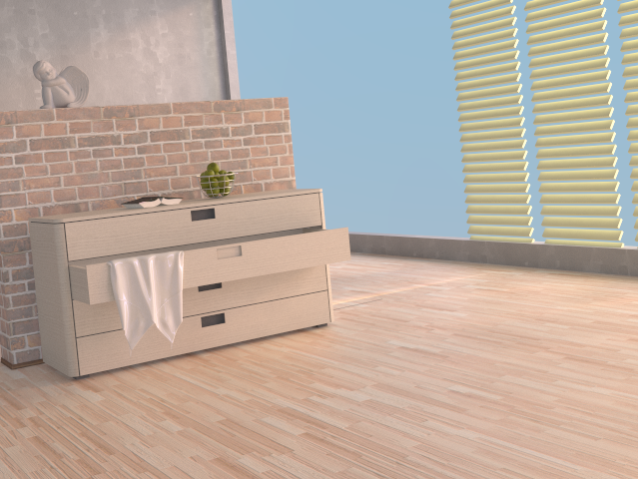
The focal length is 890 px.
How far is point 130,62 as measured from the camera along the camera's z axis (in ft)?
25.1

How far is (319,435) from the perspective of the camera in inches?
97.1

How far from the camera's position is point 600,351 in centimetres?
307

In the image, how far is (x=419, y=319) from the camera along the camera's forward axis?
3.91 metres

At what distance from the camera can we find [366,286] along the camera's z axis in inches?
196

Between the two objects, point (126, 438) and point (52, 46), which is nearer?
point (126, 438)

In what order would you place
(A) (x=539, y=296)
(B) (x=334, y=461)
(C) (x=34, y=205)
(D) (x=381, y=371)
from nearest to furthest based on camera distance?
(B) (x=334, y=461), (D) (x=381, y=371), (C) (x=34, y=205), (A) (x=539, y=296)

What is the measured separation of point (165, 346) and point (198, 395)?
58 centimetres

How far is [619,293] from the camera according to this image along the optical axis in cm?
408

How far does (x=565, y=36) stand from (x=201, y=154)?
209cm

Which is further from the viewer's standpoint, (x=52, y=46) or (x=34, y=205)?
(x=52, y=46)

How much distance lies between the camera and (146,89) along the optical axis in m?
7.74

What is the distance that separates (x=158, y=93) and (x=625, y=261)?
15.2ft

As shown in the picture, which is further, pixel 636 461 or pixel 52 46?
pixel 52 46

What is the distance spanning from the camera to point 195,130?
406 centimetres

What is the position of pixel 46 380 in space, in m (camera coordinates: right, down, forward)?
(-1.04, 0.54, 3.43)

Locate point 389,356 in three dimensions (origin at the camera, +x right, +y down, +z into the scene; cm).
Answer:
(26, 43, 329)

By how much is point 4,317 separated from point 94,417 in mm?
1068

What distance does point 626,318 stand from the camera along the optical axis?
355 cm

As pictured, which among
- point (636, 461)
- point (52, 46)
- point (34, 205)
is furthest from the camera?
point (52, 46)

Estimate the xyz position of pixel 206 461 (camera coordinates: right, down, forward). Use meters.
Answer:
(-0.29, 0.58, 2.34)

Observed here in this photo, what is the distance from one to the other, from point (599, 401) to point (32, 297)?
2.32m

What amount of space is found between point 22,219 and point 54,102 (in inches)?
20.7
